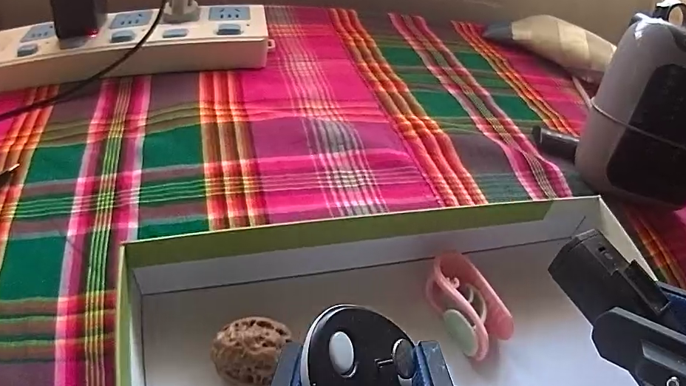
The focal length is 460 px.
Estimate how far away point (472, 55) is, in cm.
41.7
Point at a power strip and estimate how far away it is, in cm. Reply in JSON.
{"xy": [229, 35], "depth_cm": 30.5}
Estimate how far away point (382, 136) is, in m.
0.288
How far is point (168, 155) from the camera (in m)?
0.245
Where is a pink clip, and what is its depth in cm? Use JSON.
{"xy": [454, 285], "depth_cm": 19.7}
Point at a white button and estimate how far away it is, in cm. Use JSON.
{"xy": [340, 342], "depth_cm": 10.9}
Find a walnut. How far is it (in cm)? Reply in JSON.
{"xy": [245, 349], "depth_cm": 14.8}
